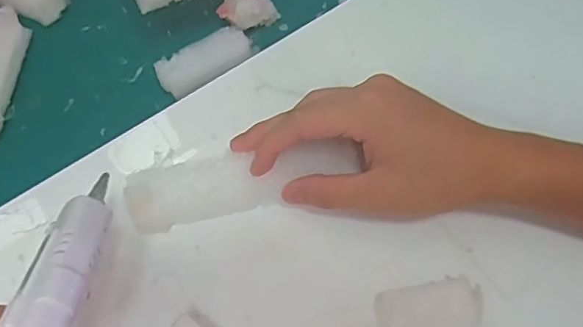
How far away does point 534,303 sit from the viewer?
1.019ft

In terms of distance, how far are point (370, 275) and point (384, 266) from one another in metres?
0.01

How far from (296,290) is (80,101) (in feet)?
0.67

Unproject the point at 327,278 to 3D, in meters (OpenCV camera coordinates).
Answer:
(0.021, 0.068, 0.315)

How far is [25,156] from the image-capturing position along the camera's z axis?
0.36 metres

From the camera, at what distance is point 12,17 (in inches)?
15.52

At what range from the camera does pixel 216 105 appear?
14.44 inches

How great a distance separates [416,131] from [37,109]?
0.26m

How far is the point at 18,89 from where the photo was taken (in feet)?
1.25

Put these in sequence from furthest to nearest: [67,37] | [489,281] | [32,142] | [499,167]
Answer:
1. [67,37]
2. [32,142]
3. [489,281]
4. [499,167]

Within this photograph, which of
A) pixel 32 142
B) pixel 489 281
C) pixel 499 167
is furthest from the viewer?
pixel 32 142

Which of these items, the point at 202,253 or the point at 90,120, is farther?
the point at 90,120

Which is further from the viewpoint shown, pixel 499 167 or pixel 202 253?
pixel 202 253

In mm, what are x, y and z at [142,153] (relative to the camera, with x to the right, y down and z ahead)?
(-96, -7, 348)

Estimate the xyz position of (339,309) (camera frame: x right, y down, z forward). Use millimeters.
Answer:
(27, 83, 307)

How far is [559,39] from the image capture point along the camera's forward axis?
0.41 metres

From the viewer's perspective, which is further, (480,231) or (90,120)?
(90,120)

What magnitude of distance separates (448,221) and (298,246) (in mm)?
93

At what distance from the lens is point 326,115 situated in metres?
0.29

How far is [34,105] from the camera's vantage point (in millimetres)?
377

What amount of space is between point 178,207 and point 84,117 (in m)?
0.12

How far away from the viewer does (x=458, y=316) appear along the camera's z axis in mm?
290

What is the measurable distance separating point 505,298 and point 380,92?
0.462 ft
